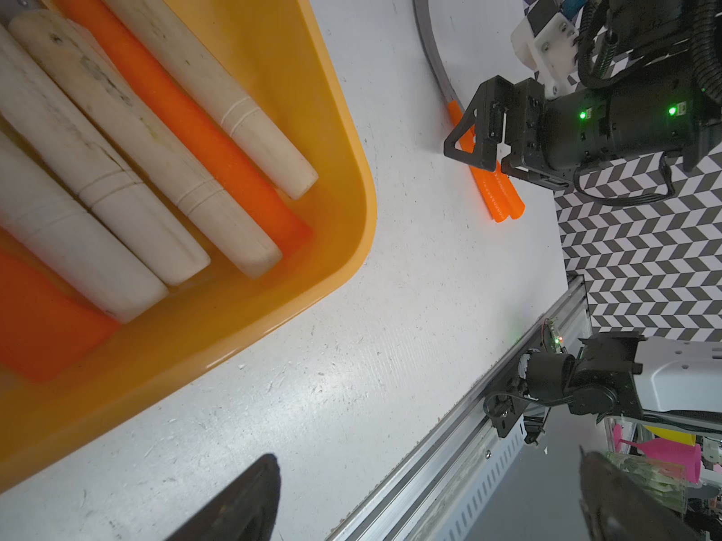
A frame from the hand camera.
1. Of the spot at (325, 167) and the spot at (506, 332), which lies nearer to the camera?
spot at (325, 167)
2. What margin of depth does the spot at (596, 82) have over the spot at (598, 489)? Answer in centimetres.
14.2
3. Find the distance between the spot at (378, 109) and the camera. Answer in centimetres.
29.0
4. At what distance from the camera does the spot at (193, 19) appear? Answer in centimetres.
19.6
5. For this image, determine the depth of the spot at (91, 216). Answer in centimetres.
15.2
